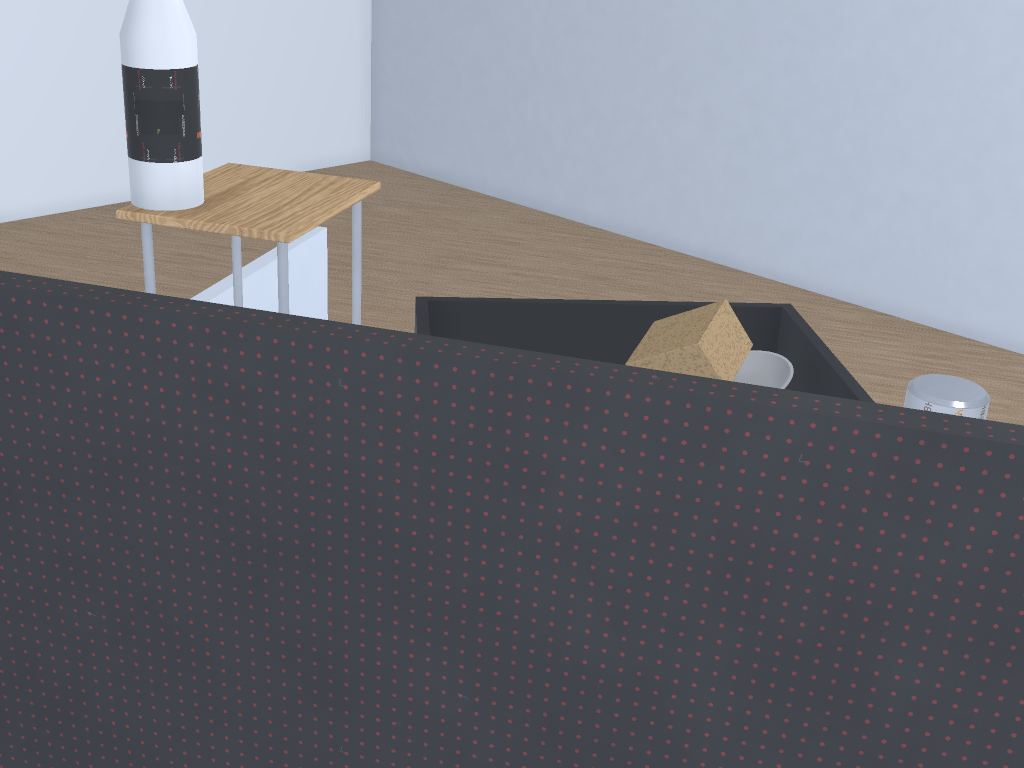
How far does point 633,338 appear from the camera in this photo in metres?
1.339

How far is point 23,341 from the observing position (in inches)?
23.31

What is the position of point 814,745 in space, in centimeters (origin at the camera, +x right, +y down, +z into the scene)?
(13.2, 15.8, 55.3)

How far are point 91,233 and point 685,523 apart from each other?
3956 millimetres

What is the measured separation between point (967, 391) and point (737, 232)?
3.003m

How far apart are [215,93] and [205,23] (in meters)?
0.254

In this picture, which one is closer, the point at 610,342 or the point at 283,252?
the point at 283,252

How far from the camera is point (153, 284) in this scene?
1078 mm

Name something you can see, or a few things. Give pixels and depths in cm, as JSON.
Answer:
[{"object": "box", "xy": [695, 343], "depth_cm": 113.0}]

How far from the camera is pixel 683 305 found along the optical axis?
1.329 metres

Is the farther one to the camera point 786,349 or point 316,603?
point 786,349

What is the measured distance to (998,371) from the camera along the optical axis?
3422mm

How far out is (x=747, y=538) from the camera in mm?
525

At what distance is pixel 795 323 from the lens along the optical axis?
4.255 feet

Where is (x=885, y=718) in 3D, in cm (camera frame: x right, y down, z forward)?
(15.9, 14.2, 53.8)

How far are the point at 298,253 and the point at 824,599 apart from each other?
1046 millimetres

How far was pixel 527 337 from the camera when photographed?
4.360ft

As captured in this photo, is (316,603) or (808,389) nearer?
(316,603)
